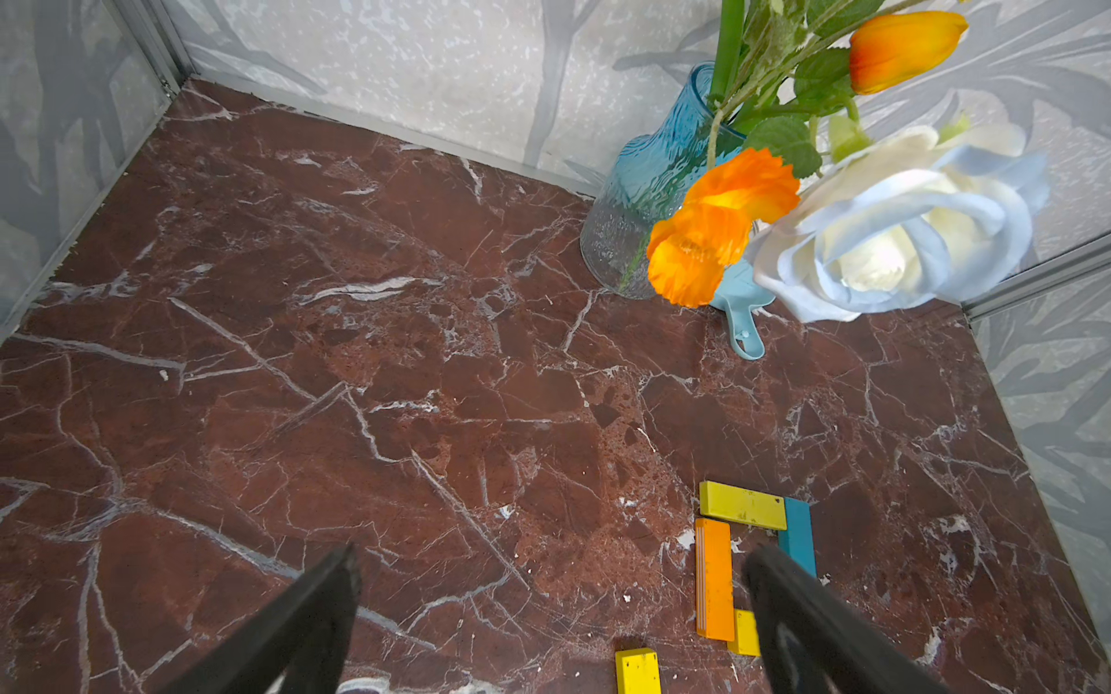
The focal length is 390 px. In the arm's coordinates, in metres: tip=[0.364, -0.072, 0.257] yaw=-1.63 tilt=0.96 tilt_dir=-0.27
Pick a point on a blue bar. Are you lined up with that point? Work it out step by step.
Blue bar: at (796, 538)
Going straight down, the gripper lands at: (462, 556)
Offset right in the picture ≈ 0.320 m
Offset up in the picture ≈ 0.014 m
Picture right, in the arm's axes = (cos(yaw), sin(yaw)) = (cos(-1.63), sin(-1.63)) = (-0.059, -0.998)
Picture up, in the arm's axes = (-sin(yaw), cos(yaw)) = (0.998, -0.059)
Move = offset right * picture right + offset up * picture up = 0.320 * (-0.059, -0.998) + 0.014 * (0.998, -0.059) = (-0.005, -0.320) m
New position = tip + move = (0.364, -0.072) + (-0.005, -0.320) = (0.359, -0.392) m
Length of the move = sqrt((-0.005)^2 + (-0.320)^2) = 0.320 m
Lined up (within 0.02 m)? 0.320 >= 0.02, so no
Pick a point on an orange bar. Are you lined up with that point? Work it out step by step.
Orange bar: at (712, 531)
Going straight down, the gripper lands at: (462, 556)
Offset right in the picture ≈ 0.223 m
Offset up in the picture ≈ 0.019 m
Picture right, in the arm's axes = (cos(yaw), sin(yaw)) = (cos(-1.63), sin(-1.63)) = (-0.059, -0.998)
Picture up, in the arm's axes = (-sin(yaw), cos(yaw)) = (0.998, -0.059)
Move = offset right * picture right + offset up * picture up = 0.223 * (-0.059, -0.998) + 0.019 * (0.998, -0.059) = (0.006, -0.224) m
New position = tip + move = (0.364, -0.072) + (0.006, -0.224) = (0.370, -0.296) m
Length of the move = sqrt(0.006^2 + (-0.224)^2) = 0.224 m
Lined up (within 0.02 m)? 0.224 >= 0.02, so no
